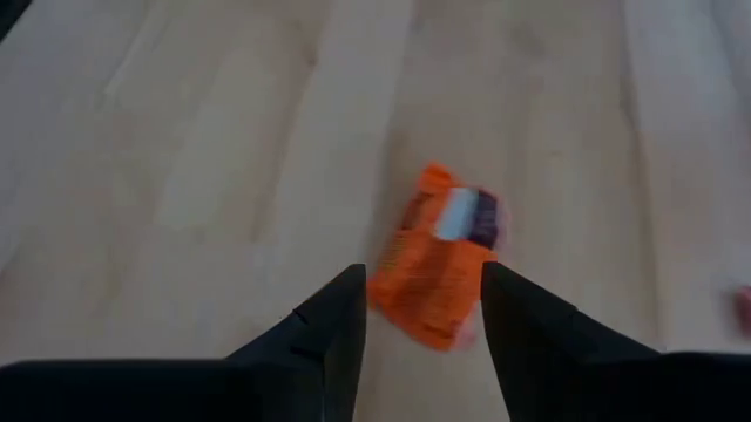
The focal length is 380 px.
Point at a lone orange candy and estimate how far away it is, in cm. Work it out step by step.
Pixel: (438, 257)
Edges: (405, 332), (475, 187)
Apparent size = sqrt((475 - 405)**2 + (332 - 187)**2) = 161 px
Real size ~ 6.9 cm
Depth = focal length * real size / apparent size = 380 * 6.9 / 161 = 16.3 cm
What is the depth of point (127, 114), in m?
0.180
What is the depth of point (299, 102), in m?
0.194
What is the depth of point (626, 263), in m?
0.181
